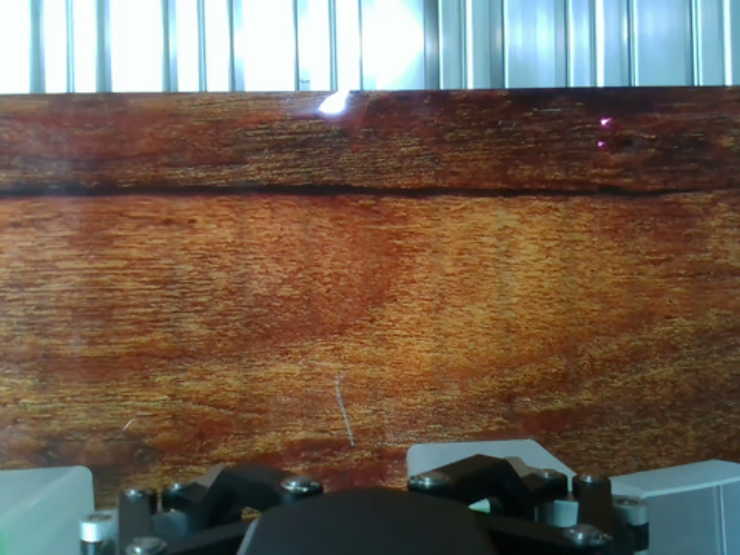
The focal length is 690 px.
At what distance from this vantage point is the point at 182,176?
0.422 meters

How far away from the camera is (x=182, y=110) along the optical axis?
42.2 cm

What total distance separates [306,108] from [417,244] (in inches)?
4.20

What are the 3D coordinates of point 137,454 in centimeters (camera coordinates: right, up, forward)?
(-13.9, -10.6, 42.2)

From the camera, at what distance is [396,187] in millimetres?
424

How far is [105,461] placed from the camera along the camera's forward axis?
1.385 ft

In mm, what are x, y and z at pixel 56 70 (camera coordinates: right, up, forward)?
(-189, 125, 422)

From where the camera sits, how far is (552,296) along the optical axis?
1.394 feet

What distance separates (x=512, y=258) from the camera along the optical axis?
16.71 inches

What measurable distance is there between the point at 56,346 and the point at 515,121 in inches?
12.17

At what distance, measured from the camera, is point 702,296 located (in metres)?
0.426

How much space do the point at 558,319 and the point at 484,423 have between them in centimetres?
7.8

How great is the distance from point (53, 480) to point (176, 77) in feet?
0.794

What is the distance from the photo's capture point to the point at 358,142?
1.389 ft

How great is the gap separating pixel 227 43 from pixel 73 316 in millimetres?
189

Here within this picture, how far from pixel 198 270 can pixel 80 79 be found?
0.442ft

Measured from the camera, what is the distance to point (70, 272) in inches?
16.58

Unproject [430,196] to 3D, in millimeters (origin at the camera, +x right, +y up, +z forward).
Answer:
(37, 49, 424)
